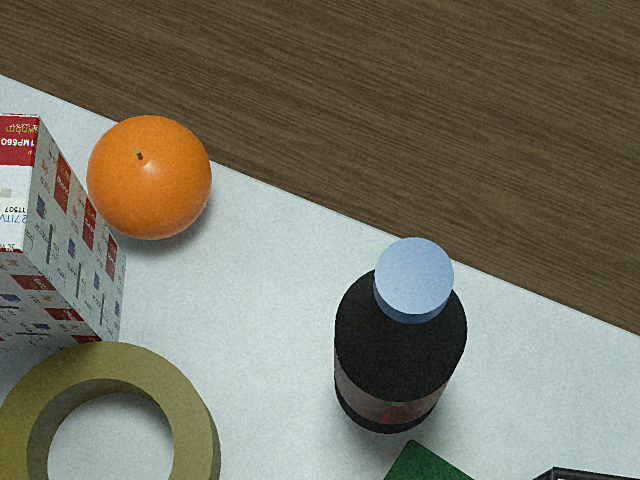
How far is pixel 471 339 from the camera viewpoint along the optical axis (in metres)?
0.682

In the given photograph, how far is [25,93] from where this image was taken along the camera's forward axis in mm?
728

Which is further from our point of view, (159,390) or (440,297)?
(159,390)

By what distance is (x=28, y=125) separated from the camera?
0.487 metres

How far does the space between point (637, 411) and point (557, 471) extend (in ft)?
0.467

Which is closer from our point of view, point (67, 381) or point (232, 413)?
point (67, 381)

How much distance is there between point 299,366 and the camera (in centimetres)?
67.9

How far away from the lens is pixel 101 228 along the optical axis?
0.623 m

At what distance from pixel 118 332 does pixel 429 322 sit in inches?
10.27

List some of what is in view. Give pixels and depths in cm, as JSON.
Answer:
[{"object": "bottle", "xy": [398, 337], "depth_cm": 49.2}]

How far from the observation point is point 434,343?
50.9cm

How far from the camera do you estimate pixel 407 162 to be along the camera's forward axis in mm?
1685

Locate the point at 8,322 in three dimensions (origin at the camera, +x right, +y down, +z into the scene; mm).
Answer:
(-156, 41, 605)

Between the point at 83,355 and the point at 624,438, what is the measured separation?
0.978 feet

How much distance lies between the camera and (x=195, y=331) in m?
0.685

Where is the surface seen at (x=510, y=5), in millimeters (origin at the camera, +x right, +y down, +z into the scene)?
(277, -341, 1752)

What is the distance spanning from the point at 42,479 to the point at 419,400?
8.59 inches

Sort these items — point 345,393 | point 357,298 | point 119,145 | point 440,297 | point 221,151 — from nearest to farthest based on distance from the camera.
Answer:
point 440,297, point 357,298, point 345,393, point 119,145, point 221,151
